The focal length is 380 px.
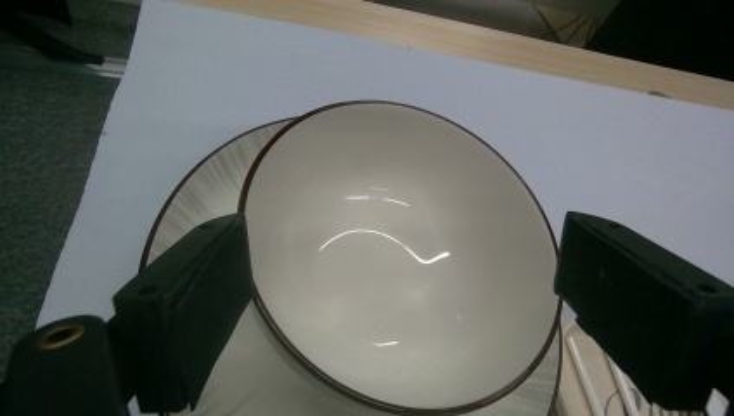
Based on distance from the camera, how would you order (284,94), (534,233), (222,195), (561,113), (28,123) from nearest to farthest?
(534,233) → (222,195) → (284,94) → (561,113) → (28,123)

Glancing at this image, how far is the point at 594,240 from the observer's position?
0.081 meters

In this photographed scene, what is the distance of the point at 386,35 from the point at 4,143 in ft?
3.220

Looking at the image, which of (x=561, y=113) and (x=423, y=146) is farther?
(x=561, y=113)

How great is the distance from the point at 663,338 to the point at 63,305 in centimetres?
19.9

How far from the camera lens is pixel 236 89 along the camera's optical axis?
0.241m

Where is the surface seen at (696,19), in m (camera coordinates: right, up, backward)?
(1.008, 0.576, -1.145)

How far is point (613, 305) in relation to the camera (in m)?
0.077

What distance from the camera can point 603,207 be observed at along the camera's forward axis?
279mm

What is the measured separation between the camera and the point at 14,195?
2.623ft

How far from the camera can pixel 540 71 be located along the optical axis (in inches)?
16.02

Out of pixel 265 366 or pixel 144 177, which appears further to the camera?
pixel 144 177

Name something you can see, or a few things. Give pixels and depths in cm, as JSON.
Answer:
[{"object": "white bowl", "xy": [399, 252], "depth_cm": 20.4}, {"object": "ribbed saucer", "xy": [194, 203], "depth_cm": 16.1}]

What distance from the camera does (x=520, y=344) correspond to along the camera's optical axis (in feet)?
0.412

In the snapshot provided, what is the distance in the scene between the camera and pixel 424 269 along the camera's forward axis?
7.89 inches

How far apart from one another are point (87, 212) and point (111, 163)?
30mm

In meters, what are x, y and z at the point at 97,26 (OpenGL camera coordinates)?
(-0.817, 0.549, -1.128)

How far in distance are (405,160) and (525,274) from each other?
0.070 m
